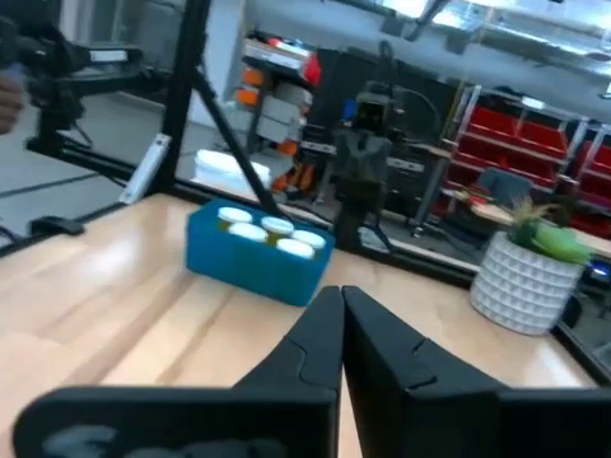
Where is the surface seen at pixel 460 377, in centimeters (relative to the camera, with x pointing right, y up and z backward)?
(2.3, -2.2, -6.0)

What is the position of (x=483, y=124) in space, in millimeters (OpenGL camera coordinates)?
(1718, 1017, -4026)

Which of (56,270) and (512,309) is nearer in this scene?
(56,270)

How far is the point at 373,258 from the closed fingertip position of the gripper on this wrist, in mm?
662

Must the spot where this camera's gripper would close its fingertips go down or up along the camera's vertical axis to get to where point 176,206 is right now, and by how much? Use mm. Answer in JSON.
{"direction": "up", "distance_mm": 59}

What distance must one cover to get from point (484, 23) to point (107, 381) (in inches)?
192.53

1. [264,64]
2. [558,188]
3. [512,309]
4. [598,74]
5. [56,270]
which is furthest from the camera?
[598,74]

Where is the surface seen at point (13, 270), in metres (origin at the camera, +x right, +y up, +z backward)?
(-0.294, -0.042, -0.407)

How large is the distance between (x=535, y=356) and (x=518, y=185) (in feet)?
11.159

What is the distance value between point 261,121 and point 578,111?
11.434ft

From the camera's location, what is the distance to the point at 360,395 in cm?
8.3

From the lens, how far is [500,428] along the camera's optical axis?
36mm

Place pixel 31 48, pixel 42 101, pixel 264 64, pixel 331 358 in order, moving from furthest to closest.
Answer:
pixel 264 64, pixel 42 101, pixel 31 48, pixel 331 358

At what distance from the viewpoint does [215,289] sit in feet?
1.608

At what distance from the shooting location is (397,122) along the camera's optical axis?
24.48 inches

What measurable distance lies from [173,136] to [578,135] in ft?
14.110

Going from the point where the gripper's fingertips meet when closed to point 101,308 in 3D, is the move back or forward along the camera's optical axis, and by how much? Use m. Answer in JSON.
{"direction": "forward", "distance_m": 0.282}

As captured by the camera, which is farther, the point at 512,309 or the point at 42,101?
the point at 42,101

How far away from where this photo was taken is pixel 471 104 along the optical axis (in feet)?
13.416

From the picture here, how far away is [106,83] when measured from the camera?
0.794 m

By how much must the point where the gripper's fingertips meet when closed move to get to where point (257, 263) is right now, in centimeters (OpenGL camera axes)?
(-6.6, -2.3, -38.6)

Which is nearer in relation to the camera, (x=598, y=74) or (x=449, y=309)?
(x=449, y=309)

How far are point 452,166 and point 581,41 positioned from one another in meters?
1.783

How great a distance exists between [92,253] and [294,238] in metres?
0.248

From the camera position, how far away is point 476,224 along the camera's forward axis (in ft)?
10.650

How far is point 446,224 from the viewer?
3.477 metres

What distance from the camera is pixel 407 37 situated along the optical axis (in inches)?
170.98
